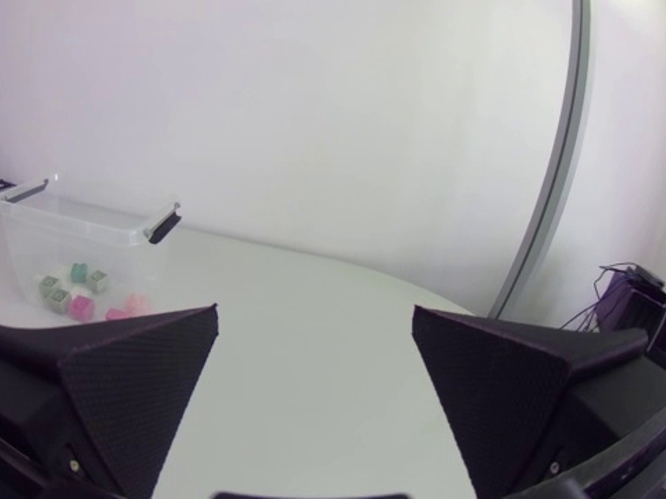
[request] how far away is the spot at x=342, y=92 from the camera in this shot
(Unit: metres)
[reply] Approx. 0.681m
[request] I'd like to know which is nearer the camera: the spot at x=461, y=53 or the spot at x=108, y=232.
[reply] The spot at x=108, y=232
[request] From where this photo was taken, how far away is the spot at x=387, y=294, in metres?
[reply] Approx. 0.714m
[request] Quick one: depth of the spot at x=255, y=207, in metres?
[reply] Approx. 0.773m
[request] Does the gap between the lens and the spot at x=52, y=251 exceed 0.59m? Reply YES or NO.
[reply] NO
